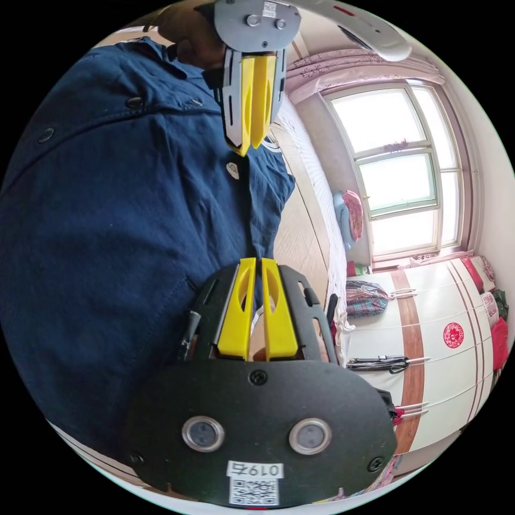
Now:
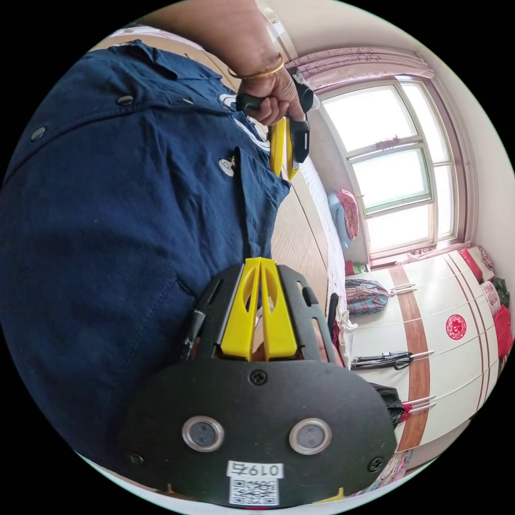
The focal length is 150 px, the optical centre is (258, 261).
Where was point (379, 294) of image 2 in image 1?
[379, 297]
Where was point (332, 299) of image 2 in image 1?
[332, 300]
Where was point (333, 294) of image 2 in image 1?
[332, 295]
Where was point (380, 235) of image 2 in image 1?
[384, 237]
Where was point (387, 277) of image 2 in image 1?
[388, 280]
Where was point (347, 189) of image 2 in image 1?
[353, 190]
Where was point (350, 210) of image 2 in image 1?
[354, 211]
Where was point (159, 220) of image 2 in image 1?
[171, 224]
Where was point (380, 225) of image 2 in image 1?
[384, 227]
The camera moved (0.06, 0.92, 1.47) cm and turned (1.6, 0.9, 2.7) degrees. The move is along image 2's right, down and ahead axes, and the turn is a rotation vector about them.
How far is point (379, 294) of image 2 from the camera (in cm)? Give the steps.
Match in image 1: (379, 297)
Lens distortion: too large to triangulate
Depth ≈ 191.4 cm
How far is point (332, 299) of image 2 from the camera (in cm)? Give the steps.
Match in image 1: (332, 300)
Lens distortion: too large to triangulate
Depth ≈ 80.1 cm
